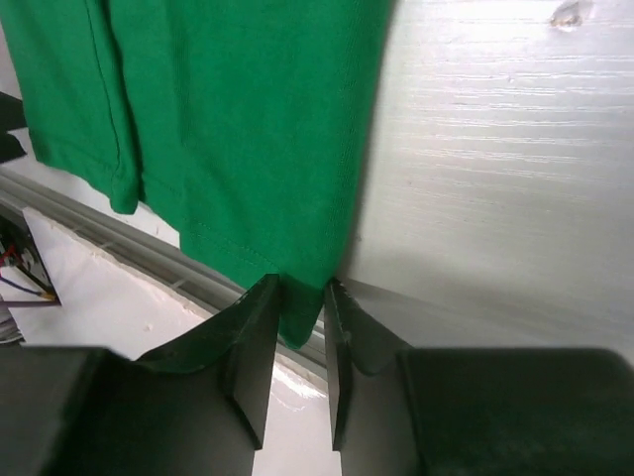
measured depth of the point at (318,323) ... 16.2 cm
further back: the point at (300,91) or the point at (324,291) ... the point at (324,291)
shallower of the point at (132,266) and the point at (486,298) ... the point at (486,298)
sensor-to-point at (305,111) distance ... 11.7 cm
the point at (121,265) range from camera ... 25.9 cm
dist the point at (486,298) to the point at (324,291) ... 5.5 cm
